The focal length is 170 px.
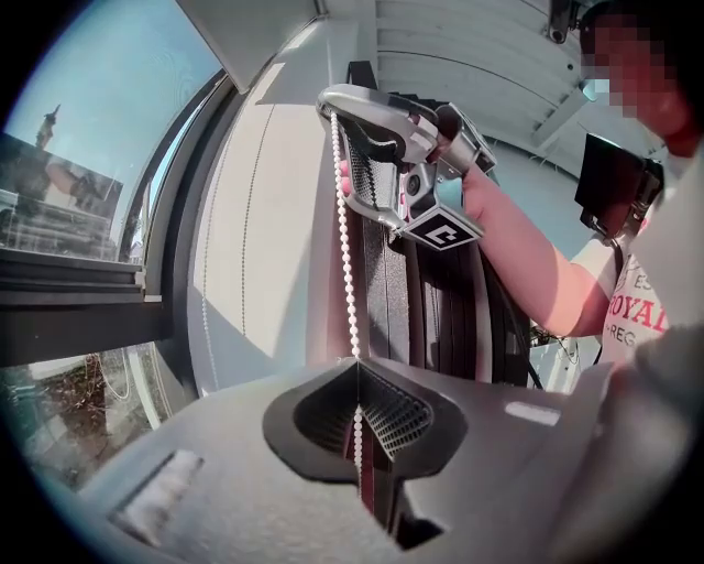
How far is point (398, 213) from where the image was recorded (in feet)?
0.509

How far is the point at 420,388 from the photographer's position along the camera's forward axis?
0.067 meters

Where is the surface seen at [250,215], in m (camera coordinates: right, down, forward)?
(-0.156, -0.100, 0.221)

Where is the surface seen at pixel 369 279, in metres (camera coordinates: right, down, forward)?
(0.024, -0.002, 0.240)

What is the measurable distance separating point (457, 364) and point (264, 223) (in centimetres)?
44.8

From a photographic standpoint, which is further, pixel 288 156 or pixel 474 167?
pixel 288 156

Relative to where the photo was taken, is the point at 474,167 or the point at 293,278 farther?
the point at 293,278

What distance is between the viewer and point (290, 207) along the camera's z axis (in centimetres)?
21.2

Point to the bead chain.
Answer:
[345,255]

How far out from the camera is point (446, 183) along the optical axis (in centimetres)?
11.3

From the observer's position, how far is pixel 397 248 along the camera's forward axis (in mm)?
239

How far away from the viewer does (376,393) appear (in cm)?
8.6

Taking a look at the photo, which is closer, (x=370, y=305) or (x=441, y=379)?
(x=441, y=379)

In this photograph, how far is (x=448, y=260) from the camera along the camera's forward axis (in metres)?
0.314

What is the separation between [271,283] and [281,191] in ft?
0.446

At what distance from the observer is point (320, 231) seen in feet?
0.700

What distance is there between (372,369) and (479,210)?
177 mm

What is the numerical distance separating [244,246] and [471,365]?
1.614ft
